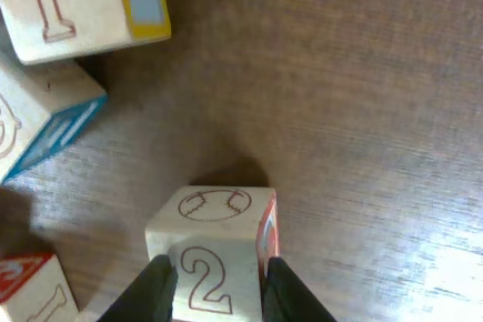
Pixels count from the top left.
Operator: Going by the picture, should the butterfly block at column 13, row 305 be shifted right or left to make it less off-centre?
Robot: right
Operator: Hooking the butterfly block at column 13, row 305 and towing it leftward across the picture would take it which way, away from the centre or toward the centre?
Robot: away from the centre
